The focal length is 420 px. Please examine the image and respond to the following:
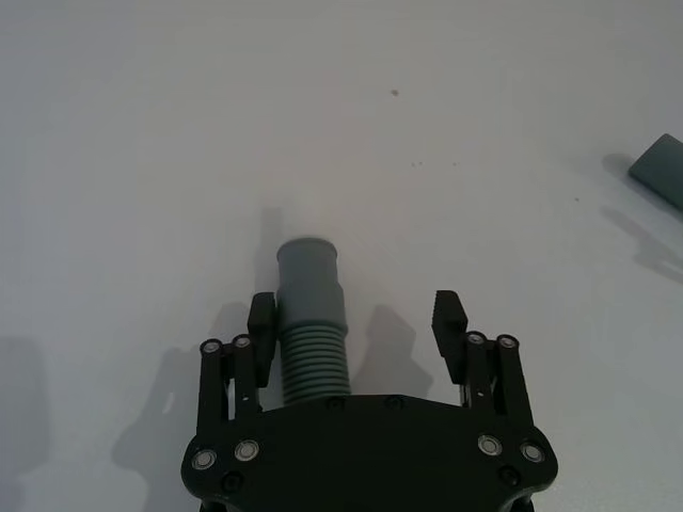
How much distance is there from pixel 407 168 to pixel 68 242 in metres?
0.182

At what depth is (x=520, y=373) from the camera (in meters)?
0.138

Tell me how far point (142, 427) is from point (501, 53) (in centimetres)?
35.7

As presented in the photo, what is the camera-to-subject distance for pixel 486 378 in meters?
0.136

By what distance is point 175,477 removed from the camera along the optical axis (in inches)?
5.77

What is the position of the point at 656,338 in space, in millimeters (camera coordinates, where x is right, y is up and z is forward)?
(159, -41, 209)

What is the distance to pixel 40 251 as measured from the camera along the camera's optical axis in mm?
189

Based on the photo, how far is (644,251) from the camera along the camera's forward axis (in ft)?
0.787

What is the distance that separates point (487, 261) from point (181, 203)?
16.1 centimetres

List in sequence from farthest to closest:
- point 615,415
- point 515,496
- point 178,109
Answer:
1. point 178,109
2. point 615,415
3. point 515,496

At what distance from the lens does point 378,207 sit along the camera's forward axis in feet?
0.760

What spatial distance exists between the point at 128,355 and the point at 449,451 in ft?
0.428

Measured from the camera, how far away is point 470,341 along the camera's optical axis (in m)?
0.147

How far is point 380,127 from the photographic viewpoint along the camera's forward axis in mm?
269

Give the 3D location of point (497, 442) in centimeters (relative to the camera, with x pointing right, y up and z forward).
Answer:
(4.1, -4.8, 10.8)

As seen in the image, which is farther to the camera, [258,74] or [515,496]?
[258,74]

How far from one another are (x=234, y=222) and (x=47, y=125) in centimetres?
12.5

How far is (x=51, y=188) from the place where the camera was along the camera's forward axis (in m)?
0.209

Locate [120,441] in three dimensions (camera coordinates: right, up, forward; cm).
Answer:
(-8.0, -6.7, 15.2)

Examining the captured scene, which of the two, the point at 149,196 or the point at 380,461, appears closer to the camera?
the point at 380,461

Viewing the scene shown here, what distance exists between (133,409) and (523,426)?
136mm

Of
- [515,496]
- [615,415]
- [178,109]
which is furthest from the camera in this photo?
[178,109]

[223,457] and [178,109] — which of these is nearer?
[223,457]
